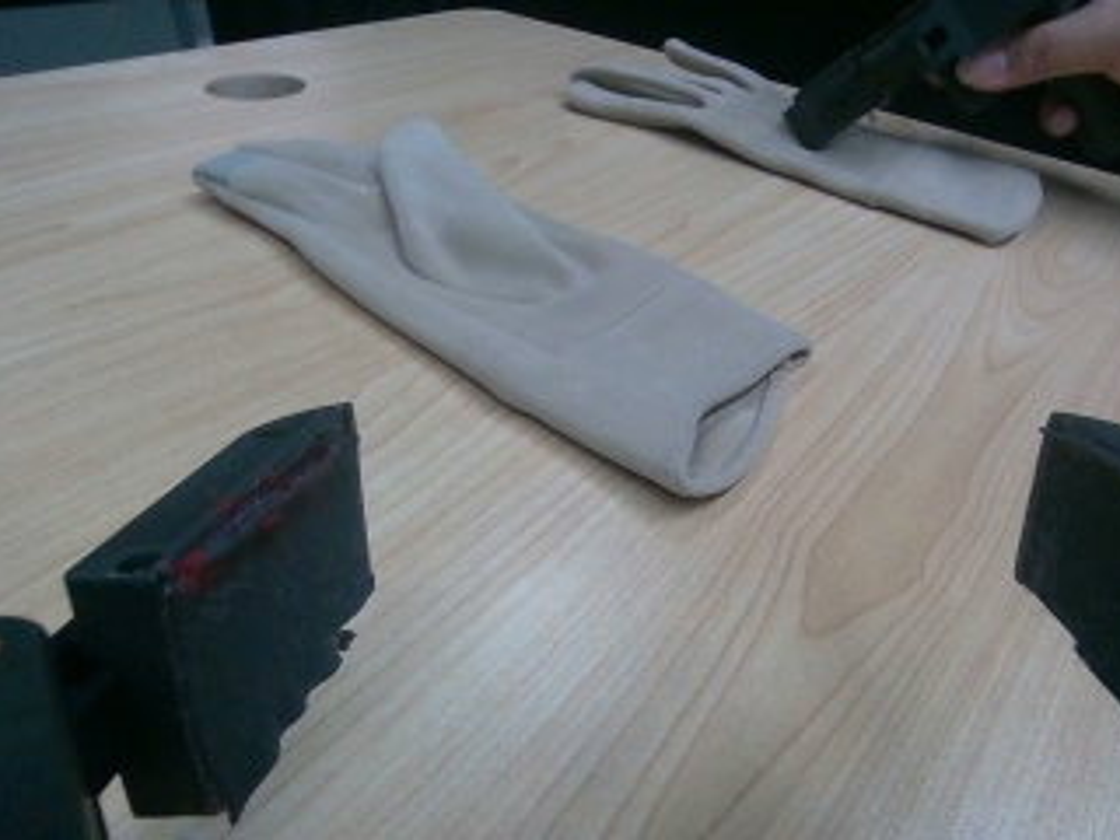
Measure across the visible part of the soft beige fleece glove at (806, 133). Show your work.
Physical size ≈ 24.2 cm
Edges: (601, 66), (1037, 209)
Apparent size = √((1037 - 601)² + (209 - 66)²) = 459 px
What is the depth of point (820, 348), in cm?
24.1
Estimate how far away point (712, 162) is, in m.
0.361
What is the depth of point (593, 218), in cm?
30.1
